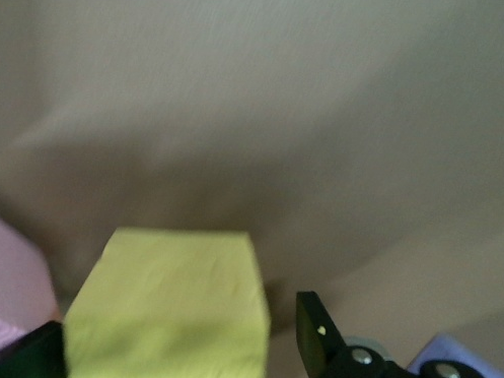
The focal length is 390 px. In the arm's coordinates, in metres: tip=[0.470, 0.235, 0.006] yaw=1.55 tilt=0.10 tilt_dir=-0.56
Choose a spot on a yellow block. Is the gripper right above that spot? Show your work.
Yellow block: at (166, 320)
Going straight down, the gripper lands at: (182, 298)
Gap right in the picture ≈ 0.001 m
Gap up in the picture ≈ 0.022 m (measured in the arm's xy plane; from this camera angle, the point appears below the landing spot)
Picture right, in the arm's axes = (cos(yaw), sin(yaw)) = (cos(1.55), sin(1.55)) = (0.021, 1.000)
Picture up, in the arm's axes = (-sin(yaw), cos(yaw)) = (-1.000, 0.021)
Move = gap right · picture right + gap up · picture up = 0.001 · (0.021, 1.000) + 0.022 · (-1.000, 0.021) = (-0.022, 0.001) m
Target = tip + move = (0.470, 0.235) + (-0.022, 0.001) = (0.448, 0.236) m
Distance to move = √((-0.022)² + 0.001²) = 0.022 m
Lined up (within 0.02 m)? 0.022 ≥ 0.02, so no
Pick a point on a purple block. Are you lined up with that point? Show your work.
Purple block: at (443, 347)
Going straight down, the gripper lands at: (182, 298)
Gap right in the picture ≈ 0.119 m
Gap up in the picture ≈ -0.033 m
Picture right, in the arm's axes = (cos(yaw), sin(yaw)) = (cos(1.55), sin(1.55)) = (0.021, 1.000)
Picture up, in the arm's axes = (-sin(yaw), cos(yaw)) = (-1.000, 0.021)
Move = gap right · picture right + gap up · picture up = 0.119 · (0.021, 1.000) + (-0.033) · (-1.000, 0.021) = (0.035, 0.118) m
Target = tip + move = (0.470, 0.235) + (0.035, 0.118) = (0.505, 0.353) m
Distance to move = √(0.035² + 0.118²) = 0.123 m
Lined up (within 0.02 m)? 0.123 ≥ 0.02, so no
